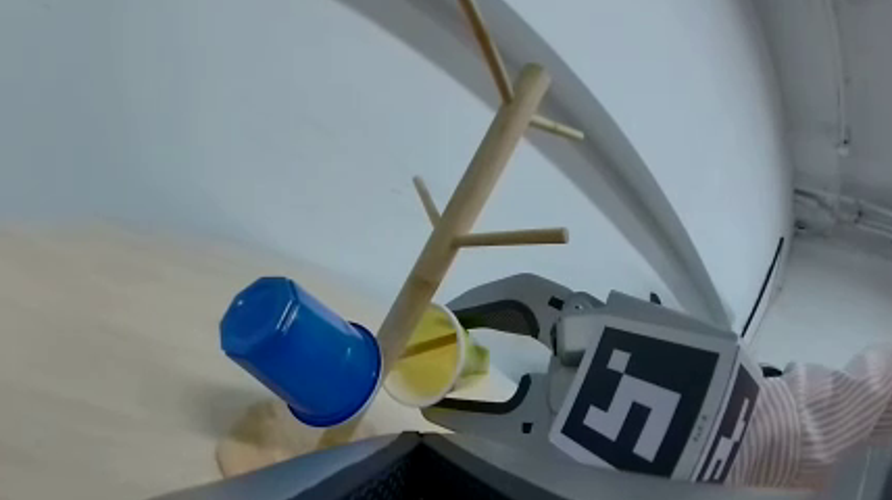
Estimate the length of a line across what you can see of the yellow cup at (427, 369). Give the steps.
True size ~ 6.9 cm
Edge pixels: (398, 399), (466, 331)
Size in pixels = sqrt((466 - 398)**2 + (399 - 331)**2) = 96 px
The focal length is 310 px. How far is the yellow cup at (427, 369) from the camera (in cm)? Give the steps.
Depth = focal length * true size / size in pixels = 310 * 6.9 / 96 = 22.3 cm
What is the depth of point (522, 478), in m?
0.072
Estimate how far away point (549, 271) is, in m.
1.052
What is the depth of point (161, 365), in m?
0.231
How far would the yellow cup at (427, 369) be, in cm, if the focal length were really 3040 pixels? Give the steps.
Depth = focal length * true size / size in pixels = 3040 * 6.9 / 96 = 218.5 cm
